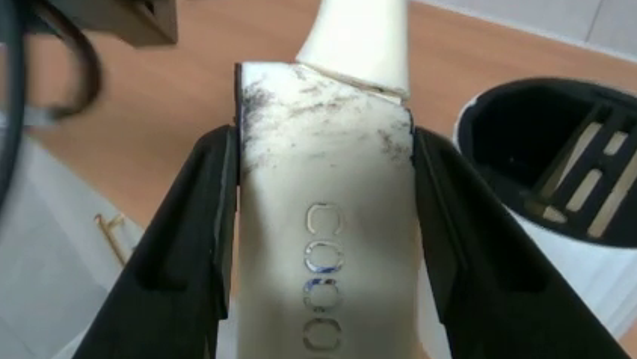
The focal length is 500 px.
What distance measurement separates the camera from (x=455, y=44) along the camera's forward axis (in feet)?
2.397

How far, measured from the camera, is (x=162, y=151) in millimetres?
625

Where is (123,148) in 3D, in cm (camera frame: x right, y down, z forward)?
(-26.0, -4.1, 63.5)

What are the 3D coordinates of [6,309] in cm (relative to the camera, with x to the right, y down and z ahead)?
(-67.5, 28.4, 103.1)

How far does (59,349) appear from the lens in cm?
118.8

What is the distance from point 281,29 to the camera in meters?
0.846

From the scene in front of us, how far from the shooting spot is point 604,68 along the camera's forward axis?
696mm

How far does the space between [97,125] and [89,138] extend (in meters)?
0.026

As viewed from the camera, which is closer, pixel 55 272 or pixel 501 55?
pixel 501 55

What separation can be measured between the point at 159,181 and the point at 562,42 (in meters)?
0.599

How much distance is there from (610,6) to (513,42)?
0.126 meters

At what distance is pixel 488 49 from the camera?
0.726 metres

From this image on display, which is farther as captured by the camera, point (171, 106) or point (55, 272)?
point (55, 272)

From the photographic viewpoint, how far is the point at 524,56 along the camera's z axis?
2.359ft

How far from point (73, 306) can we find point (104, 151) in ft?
2.311

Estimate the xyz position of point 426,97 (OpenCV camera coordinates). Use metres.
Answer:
(0.139, -0.108, 0.646)

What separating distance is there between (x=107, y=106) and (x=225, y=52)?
21.1 cm

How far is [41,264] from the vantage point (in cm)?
104.3

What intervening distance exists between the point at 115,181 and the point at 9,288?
0.626 metres

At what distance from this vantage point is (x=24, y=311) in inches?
41.91
